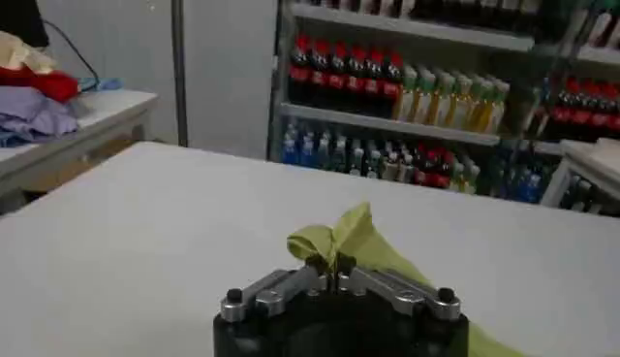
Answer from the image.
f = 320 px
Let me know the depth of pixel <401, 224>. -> About 498 millimetres
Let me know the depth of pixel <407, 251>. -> About 437 millimetres
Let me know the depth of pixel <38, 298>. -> About 300 millimetres
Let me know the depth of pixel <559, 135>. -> About 1296 millimetres
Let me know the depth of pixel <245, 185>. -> About 544 millimetres
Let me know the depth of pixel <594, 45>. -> About 1180 millimetres
